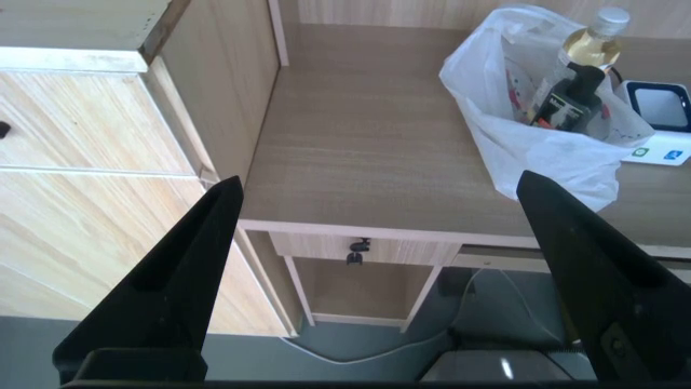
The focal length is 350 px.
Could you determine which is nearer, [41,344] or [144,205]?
[144,205]

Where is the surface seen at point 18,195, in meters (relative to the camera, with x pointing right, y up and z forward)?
(-0.373, 0.009, 0.425)

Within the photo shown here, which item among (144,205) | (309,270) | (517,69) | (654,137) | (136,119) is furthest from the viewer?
(309,270)

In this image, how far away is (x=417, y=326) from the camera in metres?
1.062

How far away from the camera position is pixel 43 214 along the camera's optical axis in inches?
18.17

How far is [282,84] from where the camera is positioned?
0.620 metres

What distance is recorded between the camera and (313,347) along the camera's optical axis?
1.036 meters

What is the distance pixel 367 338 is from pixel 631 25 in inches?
37.25

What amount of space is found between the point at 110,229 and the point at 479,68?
0.584 metres

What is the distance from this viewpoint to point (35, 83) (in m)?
0.283

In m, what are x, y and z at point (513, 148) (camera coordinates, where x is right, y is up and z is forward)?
(0.220, 0.068, 0.454)

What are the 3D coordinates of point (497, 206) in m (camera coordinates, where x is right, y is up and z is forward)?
(0.212, -0.006, 0.482)

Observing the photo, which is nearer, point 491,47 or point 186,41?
point 186,41

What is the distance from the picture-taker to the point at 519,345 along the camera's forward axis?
40.52 inches

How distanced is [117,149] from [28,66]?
0.092 m

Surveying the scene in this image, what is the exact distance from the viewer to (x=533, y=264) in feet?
1.819

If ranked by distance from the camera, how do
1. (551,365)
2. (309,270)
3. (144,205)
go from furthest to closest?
(551,365) → (309,270) → (144,205)

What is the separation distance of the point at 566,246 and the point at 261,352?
1056 mm

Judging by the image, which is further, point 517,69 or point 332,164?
point 517,69

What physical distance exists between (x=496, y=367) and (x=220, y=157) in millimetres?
966

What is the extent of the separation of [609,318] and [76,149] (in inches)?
16.46

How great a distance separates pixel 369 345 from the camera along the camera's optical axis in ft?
3.404

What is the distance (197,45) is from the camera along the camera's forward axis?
0.337 m
